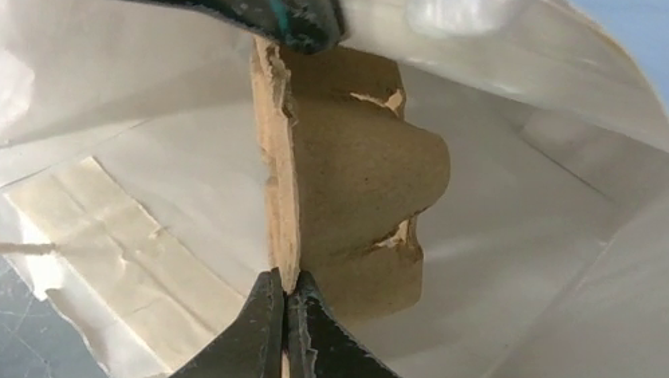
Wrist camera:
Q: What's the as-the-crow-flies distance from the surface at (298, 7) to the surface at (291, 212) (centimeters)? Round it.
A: 4 cm or so.
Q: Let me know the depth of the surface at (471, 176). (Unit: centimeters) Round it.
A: About 34 cm.
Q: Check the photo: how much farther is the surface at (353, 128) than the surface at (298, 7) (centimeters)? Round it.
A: 4 cm behind.
